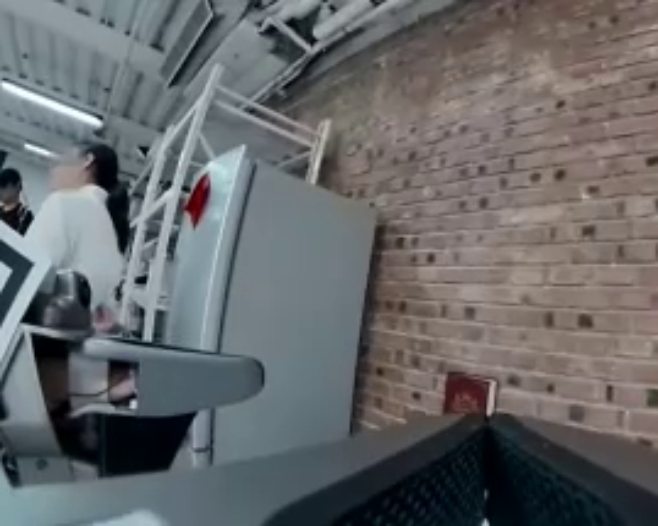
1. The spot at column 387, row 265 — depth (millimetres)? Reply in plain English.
From the viewpoint of this photo, the spot at column 387, row 265 is 1390 mm away.
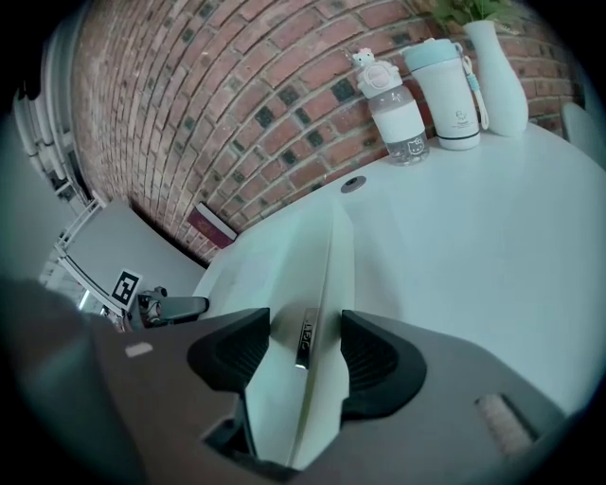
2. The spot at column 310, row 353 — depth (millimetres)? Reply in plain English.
From the viewpoint of this photo, the spot at column 310, row 353 is 71 mm away.
